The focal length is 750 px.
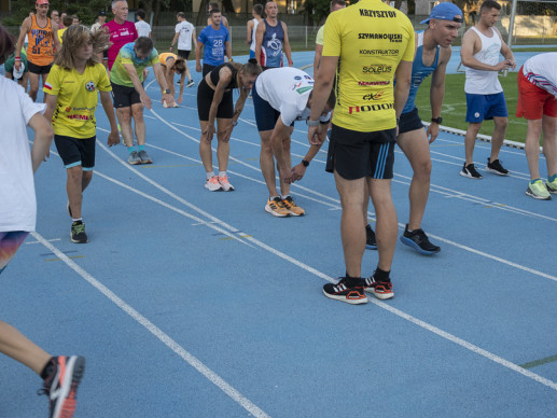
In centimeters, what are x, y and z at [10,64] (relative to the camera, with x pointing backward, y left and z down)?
(-1480, 535, -289)

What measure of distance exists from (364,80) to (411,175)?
503 centimetres

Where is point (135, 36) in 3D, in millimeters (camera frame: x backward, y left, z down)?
(-11987, 2321, -2803)

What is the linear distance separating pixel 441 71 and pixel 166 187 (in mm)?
3507

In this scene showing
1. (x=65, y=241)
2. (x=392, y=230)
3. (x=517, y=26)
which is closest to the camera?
(x=392, y=230)

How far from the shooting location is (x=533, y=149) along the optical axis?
28.0 ft

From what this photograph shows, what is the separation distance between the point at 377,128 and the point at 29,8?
37.6 m

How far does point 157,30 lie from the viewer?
41.5 m

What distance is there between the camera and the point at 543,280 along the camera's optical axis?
18.9 feet

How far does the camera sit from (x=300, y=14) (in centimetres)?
5346

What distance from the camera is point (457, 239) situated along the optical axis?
22.4 ft

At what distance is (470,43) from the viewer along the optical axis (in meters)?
8.90

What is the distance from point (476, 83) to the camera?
30.4 feet

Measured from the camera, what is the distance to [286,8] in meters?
59.2

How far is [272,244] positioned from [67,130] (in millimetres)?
2073

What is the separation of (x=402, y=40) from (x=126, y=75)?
5891 millimetres

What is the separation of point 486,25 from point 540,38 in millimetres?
28391

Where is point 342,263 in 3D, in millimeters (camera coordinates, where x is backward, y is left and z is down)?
(-6098, -516, 438)

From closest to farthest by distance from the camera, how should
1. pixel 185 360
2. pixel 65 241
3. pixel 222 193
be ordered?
pixel 185 360
pixel 65 241
pixel 222 193

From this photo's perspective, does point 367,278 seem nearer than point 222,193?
Yes

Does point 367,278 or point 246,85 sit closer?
point 367,278

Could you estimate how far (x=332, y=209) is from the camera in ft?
25.7

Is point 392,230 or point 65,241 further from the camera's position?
point 65,241
